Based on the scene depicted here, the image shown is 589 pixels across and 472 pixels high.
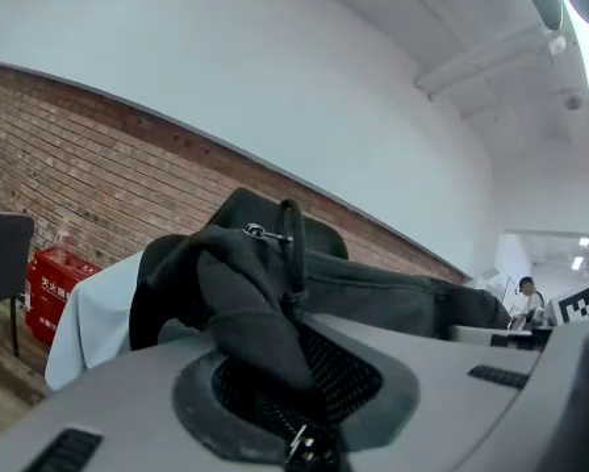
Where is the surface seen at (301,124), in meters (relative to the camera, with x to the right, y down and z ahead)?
(0.045, -0.611, 0.985)

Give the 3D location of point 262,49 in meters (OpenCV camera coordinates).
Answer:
(-0.171, -1.061, 0.840)

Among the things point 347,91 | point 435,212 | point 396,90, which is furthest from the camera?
point 435,212

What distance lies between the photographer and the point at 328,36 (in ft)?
3.169

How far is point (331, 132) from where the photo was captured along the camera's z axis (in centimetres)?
105.4

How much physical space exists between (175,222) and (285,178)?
663 millimetres

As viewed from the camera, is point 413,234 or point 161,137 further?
point 413,234

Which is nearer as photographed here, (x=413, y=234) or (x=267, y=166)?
(x=267, y=166)

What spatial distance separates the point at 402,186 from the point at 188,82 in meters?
1.477

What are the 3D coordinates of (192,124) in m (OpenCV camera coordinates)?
(-0.490, -0.535, 0.796)

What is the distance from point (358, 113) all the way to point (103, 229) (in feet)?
5.411

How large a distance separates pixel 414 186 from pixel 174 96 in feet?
5.395

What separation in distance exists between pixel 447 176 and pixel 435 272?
2.997 feet

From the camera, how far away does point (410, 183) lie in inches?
52.11

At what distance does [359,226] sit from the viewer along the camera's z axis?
133.1 cm

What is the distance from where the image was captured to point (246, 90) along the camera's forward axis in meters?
0.855

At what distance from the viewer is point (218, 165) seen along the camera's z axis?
980 mm

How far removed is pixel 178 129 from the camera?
874 millimetres

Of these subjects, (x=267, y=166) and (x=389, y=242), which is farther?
(x=389, y=242)

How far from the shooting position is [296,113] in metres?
0.966

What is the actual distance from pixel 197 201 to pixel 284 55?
99.3 cm

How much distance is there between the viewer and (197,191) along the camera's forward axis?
0.961m

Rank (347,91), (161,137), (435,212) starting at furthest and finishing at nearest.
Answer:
(435,212)
(347,91)
(161,137)
